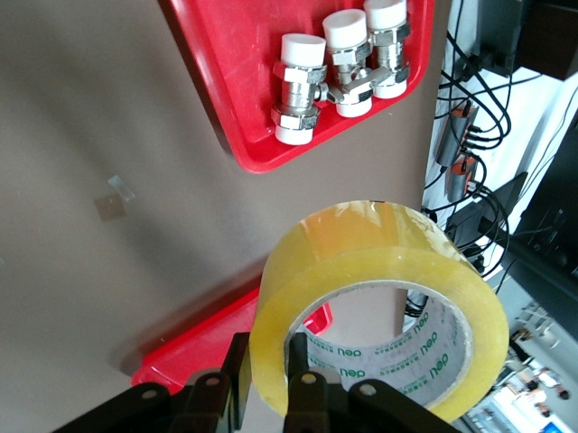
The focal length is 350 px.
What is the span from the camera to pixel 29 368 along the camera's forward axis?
43.1 cm

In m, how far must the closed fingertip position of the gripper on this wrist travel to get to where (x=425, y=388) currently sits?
0.080

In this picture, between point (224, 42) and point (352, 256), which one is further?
point (224, 42)

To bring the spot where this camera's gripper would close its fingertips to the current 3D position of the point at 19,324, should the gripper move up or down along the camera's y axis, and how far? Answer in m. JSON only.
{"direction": "down", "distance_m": 0.053}

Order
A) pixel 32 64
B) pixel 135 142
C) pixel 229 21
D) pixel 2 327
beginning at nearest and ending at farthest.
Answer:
pixel 32 64 → pixel 229 21 → pixel 135 142 → pixel 2 327

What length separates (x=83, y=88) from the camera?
27.8cm

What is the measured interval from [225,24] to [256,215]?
234 millimetres

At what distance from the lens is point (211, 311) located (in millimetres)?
546

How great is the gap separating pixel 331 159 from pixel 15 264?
14.71 inches

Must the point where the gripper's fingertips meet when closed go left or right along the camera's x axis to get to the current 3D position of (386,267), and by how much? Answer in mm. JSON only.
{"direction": "right", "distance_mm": 46}

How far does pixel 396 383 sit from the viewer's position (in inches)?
7.24

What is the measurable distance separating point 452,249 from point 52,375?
20.98 inches

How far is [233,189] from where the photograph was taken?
1.383 ft

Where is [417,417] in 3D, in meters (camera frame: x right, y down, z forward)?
(0.035, 0.054, 0.096)

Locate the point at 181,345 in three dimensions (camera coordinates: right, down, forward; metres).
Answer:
(-0.164, 0.187, 0.519)

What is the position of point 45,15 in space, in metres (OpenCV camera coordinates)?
(-0.171, -0.142, 0.241)

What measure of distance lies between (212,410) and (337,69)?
344 mm

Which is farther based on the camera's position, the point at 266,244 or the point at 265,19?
the point at 266,244

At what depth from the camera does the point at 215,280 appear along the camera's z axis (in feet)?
1.666

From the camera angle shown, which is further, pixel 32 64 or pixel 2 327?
pixel 2 327

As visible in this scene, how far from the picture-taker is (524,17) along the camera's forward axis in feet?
1.437

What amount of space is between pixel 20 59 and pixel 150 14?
0.098 m

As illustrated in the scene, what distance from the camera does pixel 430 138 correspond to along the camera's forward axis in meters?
0.560

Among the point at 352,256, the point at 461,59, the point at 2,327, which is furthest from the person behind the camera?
the point at 461,59

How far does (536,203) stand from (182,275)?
37.66 inches

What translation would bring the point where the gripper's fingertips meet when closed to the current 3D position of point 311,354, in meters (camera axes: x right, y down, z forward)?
(0.021, 0.012, 0.028)

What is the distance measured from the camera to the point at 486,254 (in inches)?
40.08
